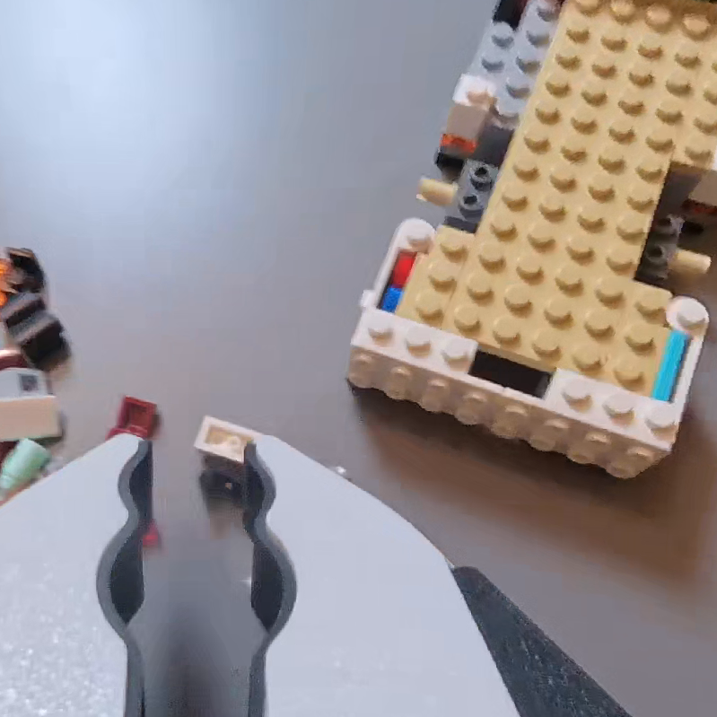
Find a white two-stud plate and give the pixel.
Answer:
(224,441)

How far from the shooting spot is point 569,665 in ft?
0.27

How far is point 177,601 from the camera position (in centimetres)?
14.7

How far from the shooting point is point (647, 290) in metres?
0.17

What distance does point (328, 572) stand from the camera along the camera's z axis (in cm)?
9.2

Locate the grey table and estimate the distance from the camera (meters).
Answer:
(83, 7), 0.220 meters

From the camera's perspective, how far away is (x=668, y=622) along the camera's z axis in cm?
15.8

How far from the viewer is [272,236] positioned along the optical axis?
0.19 metres

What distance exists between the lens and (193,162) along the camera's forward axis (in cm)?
20.0
